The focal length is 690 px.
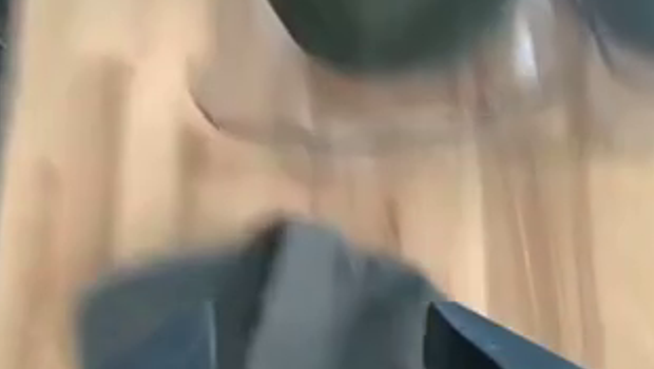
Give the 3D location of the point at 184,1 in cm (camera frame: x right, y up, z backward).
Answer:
(-9.7, 12.3, -45.4)

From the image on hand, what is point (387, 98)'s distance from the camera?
40.4 cm

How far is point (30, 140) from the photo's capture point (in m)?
0.45

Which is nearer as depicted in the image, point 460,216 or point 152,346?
point 152,346

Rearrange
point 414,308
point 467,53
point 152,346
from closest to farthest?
point 152,346 < point 414,308 < point 467,53

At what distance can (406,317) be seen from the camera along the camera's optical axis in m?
0.33

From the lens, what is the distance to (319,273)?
33.1 centimetres

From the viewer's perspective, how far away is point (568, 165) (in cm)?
37.2

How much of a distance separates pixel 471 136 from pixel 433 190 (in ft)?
0.12

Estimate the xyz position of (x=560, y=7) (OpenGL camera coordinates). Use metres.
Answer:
(0.129, 0.099, -0.396)

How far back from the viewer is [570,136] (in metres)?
0.38

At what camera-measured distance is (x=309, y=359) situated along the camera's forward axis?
1.069ft

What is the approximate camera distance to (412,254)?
37.6 centimetres

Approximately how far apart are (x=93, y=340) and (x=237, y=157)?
0.450 feet

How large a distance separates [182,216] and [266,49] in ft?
0.39

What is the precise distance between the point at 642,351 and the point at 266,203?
8.26 inches

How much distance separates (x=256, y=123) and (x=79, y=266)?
144 millimetres

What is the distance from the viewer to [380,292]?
1.143ft

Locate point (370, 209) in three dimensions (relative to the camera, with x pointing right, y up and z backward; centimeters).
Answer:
(2.3, -1.5, -38.8)

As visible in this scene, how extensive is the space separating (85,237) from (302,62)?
17.6 cm

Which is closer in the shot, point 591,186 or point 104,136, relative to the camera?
point 591,186

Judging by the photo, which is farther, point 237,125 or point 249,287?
point 237,125

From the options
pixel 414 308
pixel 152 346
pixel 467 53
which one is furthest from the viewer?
pixel 467 53
